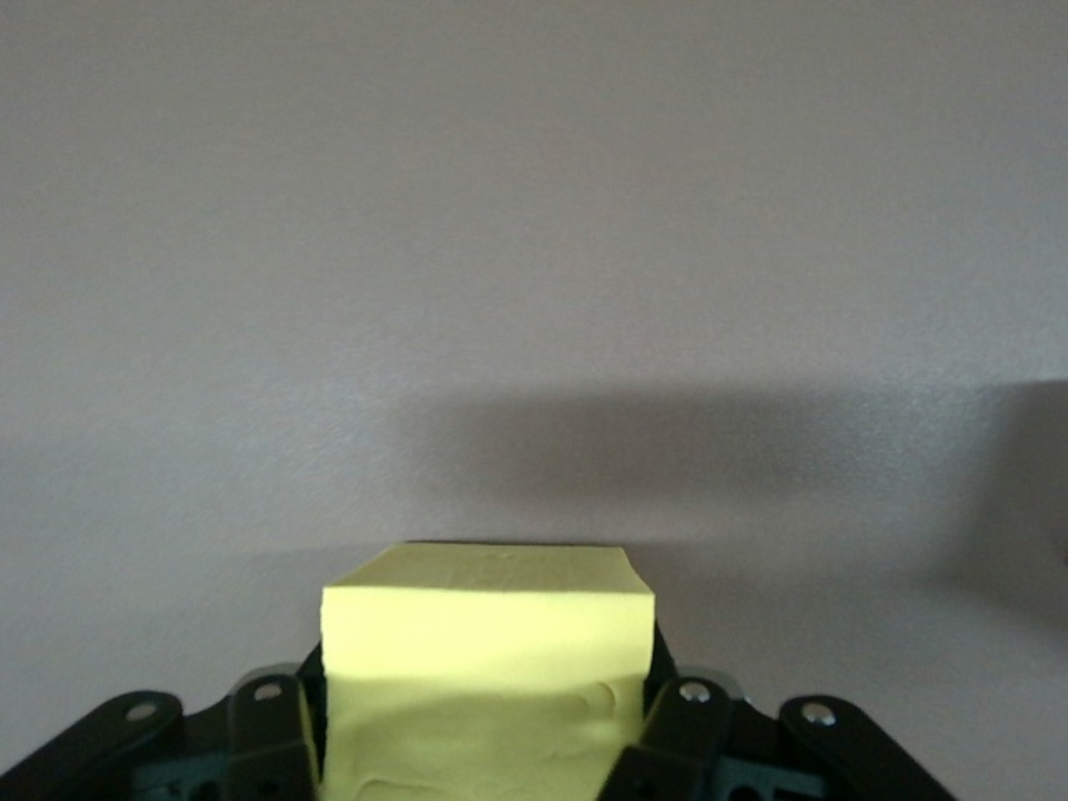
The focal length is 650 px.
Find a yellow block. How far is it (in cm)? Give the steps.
Pixel: (488, 666)
Edges: (326, 671), (646, 671)
Apparent size = 646 - 326 = 320 px
True size ≈ 5.8 cm
Depth = focal length × true size / apparent size = 650 × 5.8 / 320 = 11.8 cm
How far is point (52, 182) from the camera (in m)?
0.190
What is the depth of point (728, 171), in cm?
18.6
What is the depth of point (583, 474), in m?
0.183
